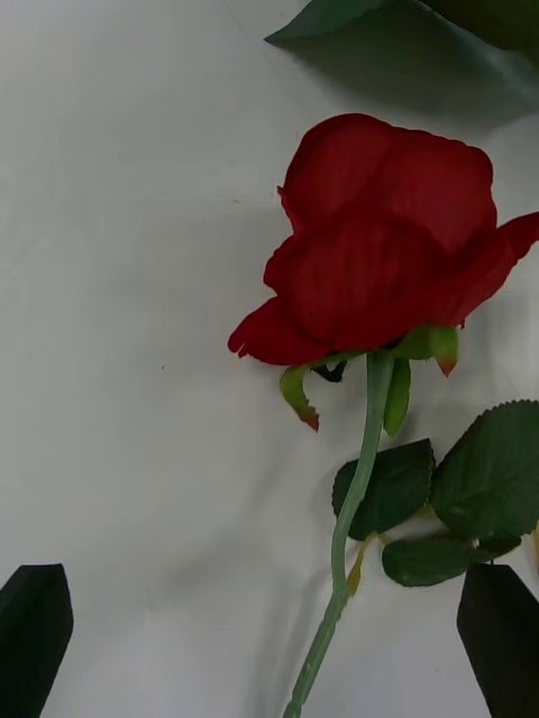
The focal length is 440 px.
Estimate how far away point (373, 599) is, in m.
0.162
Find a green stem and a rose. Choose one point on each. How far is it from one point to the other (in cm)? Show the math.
Green stem: pixel (378, 367), depth ≈ 14.0 cm
Rose: pixel (378, 232), depth ≈ 10.9 cm
Offset in the image plane ≈ 3.5 cm
Depth offset = 14.0 - 10.9 = 3.1 cm
Straight-line distance = √(offset in the image plane² + depth offset²) = √(3.5² + 3.1²) = 4.7 cm
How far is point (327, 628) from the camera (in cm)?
15.7
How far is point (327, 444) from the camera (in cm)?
16.7
